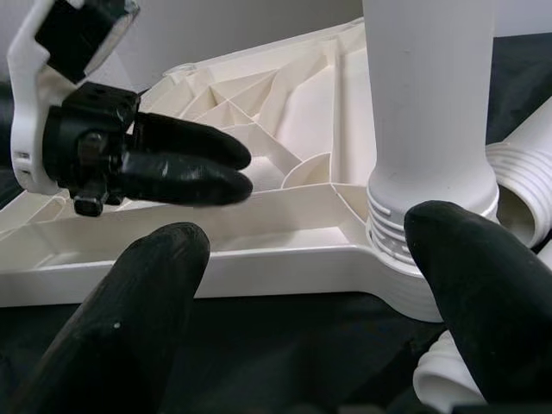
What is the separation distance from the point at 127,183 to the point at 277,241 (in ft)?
0.307

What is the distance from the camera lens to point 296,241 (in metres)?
0.211

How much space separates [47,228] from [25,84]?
14.1 cm

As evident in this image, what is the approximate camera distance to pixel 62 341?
56mm

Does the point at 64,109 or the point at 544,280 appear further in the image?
the point at 64,109

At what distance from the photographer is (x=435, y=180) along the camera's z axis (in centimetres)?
12.6

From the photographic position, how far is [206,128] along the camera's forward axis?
0.227 metres

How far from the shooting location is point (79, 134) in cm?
16.0

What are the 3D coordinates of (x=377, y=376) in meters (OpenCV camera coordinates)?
(0.044, 0.076, 0.151)

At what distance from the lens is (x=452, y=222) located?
0.268 ft

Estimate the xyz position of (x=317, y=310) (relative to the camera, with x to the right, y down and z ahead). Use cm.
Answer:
(2.1, 5.7, 18.1)

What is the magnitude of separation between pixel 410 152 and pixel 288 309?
4.19 inches

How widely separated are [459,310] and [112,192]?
6.09 inches

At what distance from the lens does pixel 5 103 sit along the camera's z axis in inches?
6.17

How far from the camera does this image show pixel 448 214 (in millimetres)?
85

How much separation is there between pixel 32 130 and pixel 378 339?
0.186 m

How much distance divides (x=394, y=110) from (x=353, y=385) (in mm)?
116

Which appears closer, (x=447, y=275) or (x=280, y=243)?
(x=447, y=275)

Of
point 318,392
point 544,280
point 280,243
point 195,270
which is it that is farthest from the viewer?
point 280,243

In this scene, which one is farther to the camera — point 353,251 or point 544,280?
point 353,251

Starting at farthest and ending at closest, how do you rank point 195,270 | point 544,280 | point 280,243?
point 280,243, point 195,270, point 544,280

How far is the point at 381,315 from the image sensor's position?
0.170 m

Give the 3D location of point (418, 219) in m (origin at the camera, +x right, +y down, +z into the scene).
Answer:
(0.038, 0.005, 0.093)
